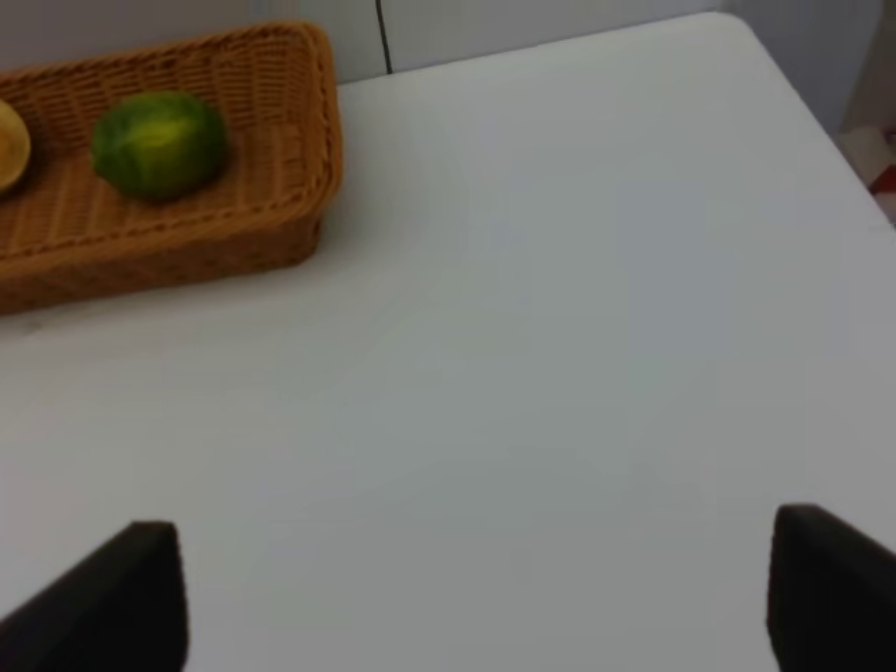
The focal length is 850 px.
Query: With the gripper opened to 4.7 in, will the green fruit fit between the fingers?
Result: yep
